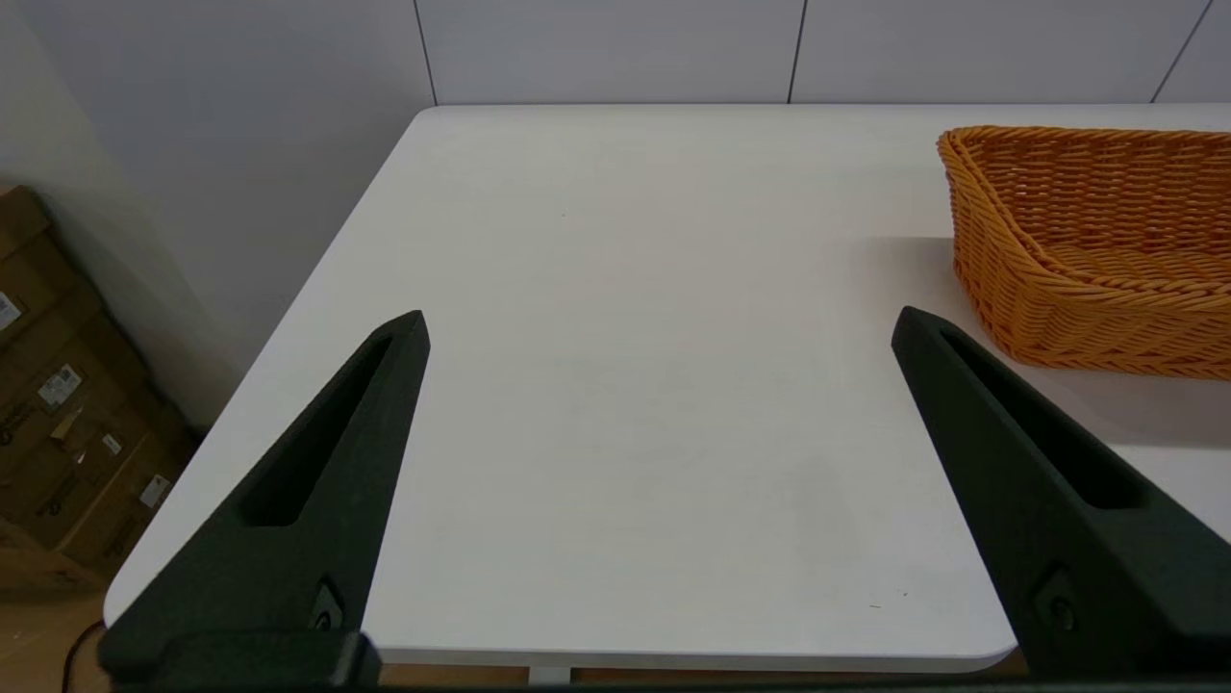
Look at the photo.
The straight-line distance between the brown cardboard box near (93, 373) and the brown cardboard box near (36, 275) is 15.8 centimeters.
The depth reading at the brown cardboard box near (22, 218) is 76.5 centimeters.
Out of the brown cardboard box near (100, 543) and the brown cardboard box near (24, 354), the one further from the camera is the brown cardboard box near (100, 543).
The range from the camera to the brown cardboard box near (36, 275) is 79.0 centimeters.
